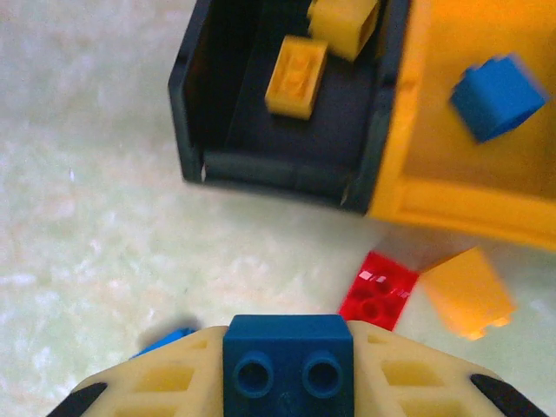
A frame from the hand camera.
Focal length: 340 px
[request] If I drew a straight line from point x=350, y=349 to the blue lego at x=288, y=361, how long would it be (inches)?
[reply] 0.6 in.
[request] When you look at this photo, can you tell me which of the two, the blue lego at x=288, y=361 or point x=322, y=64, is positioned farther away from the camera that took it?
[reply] Point x=322, y=64.
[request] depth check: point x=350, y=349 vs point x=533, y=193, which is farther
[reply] Point x=533, y=193.
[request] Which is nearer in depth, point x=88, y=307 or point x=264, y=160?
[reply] Point x=264, y=160.
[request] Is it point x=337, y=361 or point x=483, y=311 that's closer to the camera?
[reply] Point x=337, y=361.
